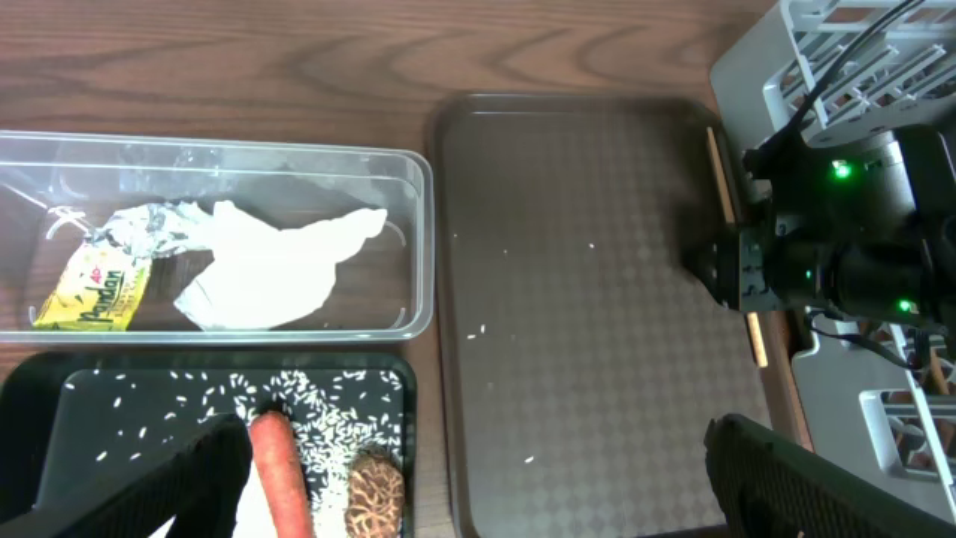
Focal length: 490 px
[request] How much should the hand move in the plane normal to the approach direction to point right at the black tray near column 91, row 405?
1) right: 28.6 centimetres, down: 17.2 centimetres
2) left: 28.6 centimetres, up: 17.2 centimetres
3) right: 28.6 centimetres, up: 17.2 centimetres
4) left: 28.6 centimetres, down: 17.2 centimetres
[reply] 4
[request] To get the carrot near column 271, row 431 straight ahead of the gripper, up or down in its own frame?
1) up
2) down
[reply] 2
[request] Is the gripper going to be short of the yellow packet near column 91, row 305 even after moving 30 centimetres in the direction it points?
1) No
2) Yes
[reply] 1
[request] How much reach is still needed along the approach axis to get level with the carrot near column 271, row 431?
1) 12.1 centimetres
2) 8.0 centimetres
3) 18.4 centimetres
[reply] 3
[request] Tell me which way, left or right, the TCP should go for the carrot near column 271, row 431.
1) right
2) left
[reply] 2
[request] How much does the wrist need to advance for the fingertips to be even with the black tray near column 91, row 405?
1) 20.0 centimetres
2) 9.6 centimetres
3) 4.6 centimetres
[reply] 1
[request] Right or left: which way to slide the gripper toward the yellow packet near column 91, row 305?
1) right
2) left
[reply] 2
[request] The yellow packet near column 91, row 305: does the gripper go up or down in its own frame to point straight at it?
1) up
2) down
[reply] 2
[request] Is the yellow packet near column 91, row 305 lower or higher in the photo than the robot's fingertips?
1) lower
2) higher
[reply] 2
